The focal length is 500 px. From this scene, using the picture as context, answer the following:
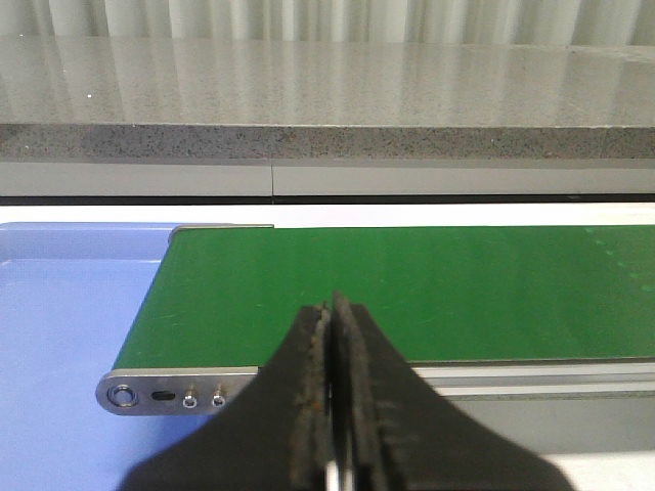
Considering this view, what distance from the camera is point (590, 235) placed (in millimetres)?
386

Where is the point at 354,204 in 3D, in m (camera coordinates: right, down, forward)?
(0.032, -0.023, 0.605)

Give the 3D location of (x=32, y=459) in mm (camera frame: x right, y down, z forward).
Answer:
(-169, 135, 288)

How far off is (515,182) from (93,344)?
47.5 cm

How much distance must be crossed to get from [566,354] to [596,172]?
0.394 metres

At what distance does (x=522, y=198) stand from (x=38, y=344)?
521mm

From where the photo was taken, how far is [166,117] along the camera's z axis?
561 mm

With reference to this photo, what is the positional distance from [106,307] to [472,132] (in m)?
0.404

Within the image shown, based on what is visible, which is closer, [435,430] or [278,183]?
[435,430]

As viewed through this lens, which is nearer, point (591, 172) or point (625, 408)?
point (625, 408)

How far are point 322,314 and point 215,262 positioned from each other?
0.247 meters

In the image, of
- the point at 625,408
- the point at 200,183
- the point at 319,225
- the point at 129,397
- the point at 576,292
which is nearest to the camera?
the point at 129,397

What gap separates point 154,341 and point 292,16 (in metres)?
0.885

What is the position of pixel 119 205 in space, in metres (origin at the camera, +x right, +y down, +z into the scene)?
(-0.245, -0.021, 0.591)

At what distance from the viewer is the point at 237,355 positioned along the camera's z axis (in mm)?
268

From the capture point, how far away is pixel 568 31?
1019 mm

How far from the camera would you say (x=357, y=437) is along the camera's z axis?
0.077m

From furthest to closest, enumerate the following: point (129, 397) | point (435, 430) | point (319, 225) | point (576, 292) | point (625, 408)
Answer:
1. point (319, 225)
2. point (576, 292)
3. point (625, 408)
4. point (129, 397)
5. point (435, 430)

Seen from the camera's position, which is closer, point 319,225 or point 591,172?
point 319,225

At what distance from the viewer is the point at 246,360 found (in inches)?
10.43

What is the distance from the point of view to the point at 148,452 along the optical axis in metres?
0.293

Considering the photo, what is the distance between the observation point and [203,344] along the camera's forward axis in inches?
10.85

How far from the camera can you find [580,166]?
589 millimetres
